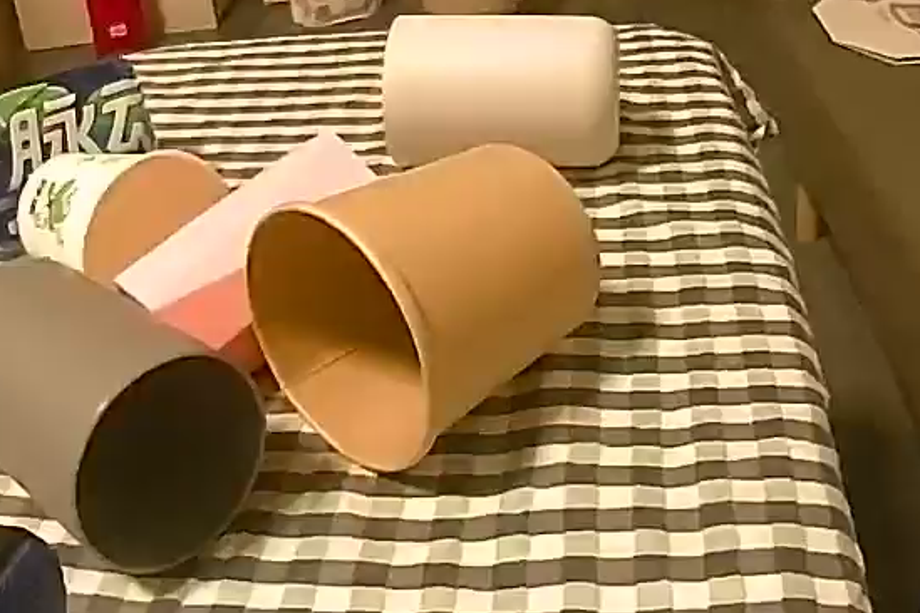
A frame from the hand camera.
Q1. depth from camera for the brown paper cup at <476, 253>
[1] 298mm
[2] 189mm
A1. [1] 298mm

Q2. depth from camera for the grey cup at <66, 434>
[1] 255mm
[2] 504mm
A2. [1] 255mm

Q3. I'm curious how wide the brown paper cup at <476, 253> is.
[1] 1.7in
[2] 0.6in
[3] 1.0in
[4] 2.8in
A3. [4] 2.8in

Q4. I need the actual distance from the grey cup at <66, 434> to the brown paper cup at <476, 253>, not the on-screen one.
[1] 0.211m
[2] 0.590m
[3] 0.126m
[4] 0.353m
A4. [3] 0.126m

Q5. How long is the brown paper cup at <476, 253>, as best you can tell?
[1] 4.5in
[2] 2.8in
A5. [1] 4.5in

